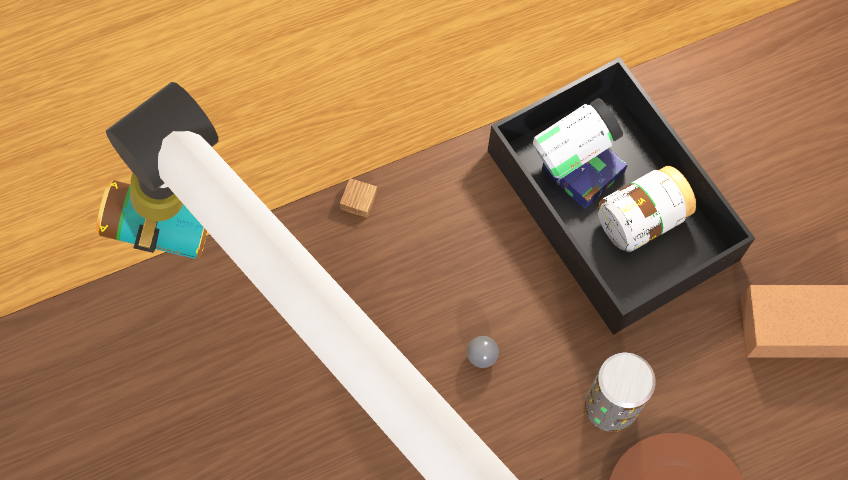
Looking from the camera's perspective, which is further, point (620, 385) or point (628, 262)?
point (628, 262)

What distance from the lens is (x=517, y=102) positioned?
2.55 meters

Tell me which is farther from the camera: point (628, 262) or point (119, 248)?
point (119, 248)

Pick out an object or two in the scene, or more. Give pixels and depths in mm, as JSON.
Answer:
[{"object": "ball", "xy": [482, 351], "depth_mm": 1582}]

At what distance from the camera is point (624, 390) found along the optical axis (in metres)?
1.48

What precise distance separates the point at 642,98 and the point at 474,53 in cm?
94.1

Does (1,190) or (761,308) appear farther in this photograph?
(1,190)

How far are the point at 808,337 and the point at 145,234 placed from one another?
0.81 meters

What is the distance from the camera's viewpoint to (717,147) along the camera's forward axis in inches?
68.46

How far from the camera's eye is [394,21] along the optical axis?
261.6cm

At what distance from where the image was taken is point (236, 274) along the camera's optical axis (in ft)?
5.43

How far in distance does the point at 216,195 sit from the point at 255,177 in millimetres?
1306

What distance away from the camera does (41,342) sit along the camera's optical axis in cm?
161.4

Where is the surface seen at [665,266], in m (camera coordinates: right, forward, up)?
(0.312, 1.669, -0.034)

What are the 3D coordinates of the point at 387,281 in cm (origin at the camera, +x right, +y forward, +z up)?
(-4.7, 165.5, -5.3)

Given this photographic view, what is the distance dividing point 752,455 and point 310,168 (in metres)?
1.17

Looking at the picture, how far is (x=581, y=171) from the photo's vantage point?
66.46 inches

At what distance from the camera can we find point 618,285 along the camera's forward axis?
1.66 meters
